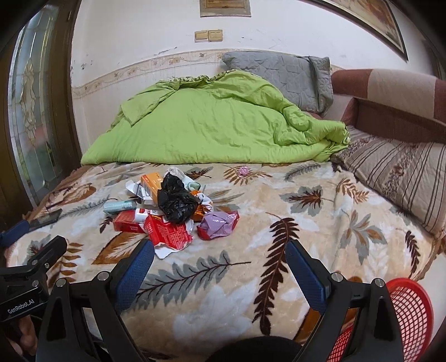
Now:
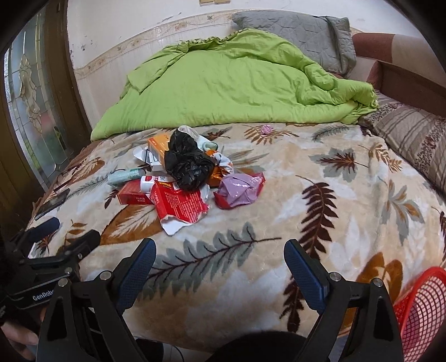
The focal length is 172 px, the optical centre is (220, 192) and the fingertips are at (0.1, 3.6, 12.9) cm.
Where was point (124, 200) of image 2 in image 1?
[118, 227]
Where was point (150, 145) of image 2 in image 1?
[143, 181]
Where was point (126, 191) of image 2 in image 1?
[120, 220]
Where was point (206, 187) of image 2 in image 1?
[191, 221]
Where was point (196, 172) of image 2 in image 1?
[183, 209]
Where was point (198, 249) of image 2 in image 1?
[185, 270]
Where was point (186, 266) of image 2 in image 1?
[175, 283]
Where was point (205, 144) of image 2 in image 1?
[190, 184]
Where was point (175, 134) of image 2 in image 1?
[167, 177]
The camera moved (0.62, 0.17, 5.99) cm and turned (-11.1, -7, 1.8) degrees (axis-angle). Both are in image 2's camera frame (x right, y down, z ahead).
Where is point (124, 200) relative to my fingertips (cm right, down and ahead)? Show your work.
In image 1: (118, 227)
Lens distortion: too large to triangulate
Estimated depth ≈ 28.1 cm
Right of the camera ≈ -17.5 cm
Down from the camera ≈ 1.4 cm
Offset = (right, down, depth) − fingertips = (-17.5, 1.4, 28.1) − (0.1, 3.6, 12.9) = (-17.6, -2.2, 15.2) cm
Would the fingertips close on that exact spot? no
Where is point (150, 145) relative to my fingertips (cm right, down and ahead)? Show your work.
In image 1: (143, 181)
Lens distortion: small
Corrected for the turn = (143, 181) rotated by (11.1, 7, -1.8) degrees = (164, 150)
Disparity in x = 164 − 150 = 14 px
Pixels from centre = 164 − 220 = -56 px
Depth = (focal length × move right − pixels from centre × move ahead) / disparity = (172 × 0.62 − (-56) × 5.99) / 14 = (106.64 − (-335.44)) / 14 = 442.08 / 14 = 31.6 cm
Right of the camera ≈ -13.9 cm
Down from the camera ≈ -9.5 cm
Offset = (right, down, depth) − fingertips = (-13.9, -9.5, 31.6) − (0.1, 3.6, 12.9) = (-14.0, -13.1, 18.7) cm
Would the fingertips close on that exact spot? no
